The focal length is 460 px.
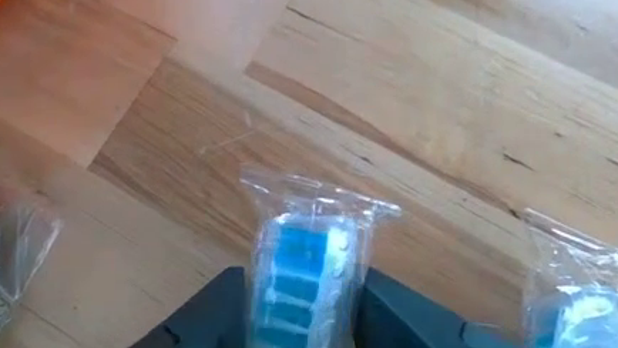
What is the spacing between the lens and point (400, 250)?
11.1 cm

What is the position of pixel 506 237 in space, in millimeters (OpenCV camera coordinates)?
(46, 15, 114)

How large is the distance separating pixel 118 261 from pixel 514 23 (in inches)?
4.72

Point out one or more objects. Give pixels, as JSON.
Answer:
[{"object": "clear-wrapped blue-headed toothbrush", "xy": [294, 285]}]

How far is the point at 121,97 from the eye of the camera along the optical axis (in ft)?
0.387

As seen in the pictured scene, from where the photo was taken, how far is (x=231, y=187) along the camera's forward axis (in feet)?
0.370

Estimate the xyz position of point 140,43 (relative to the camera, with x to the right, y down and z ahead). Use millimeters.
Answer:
(-46, -36, 123)

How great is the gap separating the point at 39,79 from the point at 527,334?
0.449ft

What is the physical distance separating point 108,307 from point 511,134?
107 millimetres

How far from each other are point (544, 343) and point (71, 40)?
0.453 ft

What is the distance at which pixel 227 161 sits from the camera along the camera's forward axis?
0.115 m

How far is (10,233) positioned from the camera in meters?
0.102

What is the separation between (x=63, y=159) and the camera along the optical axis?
0.112 metres

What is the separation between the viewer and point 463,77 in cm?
12.6

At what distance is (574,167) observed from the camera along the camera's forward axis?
0.120 metres

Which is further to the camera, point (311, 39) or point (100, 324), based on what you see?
point (311, 39)

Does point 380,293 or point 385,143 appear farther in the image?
point 385,143
